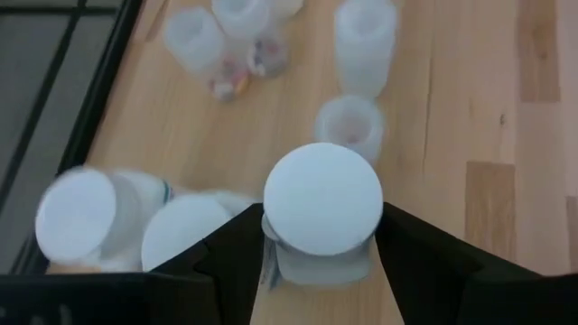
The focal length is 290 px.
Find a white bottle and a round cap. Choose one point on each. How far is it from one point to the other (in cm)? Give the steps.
White bottle: at (366, 17), depth ≈ 15.1 cm
Round cap: at (321, 197), depth ≈ 10.0 cm
Difference in the image plane ≈ 9.2 cm
Depth difference = 15.1 - 10.0 = 5.1 cm
Total distance = √(difference in the image plane² + depth difference²) = √(9.2² + 5.1²) = 10.5 cm
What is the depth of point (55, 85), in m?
1.63
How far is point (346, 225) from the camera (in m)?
0.10
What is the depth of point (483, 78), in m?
0.34
